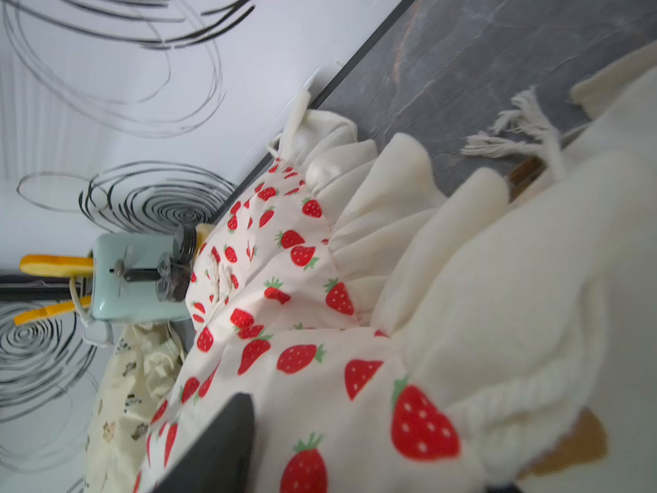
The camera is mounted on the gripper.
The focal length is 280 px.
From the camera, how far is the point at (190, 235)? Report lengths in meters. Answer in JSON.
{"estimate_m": 0.348}
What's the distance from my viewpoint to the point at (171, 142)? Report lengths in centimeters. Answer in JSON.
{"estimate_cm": 42.9}
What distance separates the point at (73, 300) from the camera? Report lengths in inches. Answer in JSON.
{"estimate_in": 17.0}
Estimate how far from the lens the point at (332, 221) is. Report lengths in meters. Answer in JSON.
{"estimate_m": 0.223}
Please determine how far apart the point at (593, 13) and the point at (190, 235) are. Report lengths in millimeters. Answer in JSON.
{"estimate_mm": 396}
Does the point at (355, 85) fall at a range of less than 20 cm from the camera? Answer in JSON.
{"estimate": false}
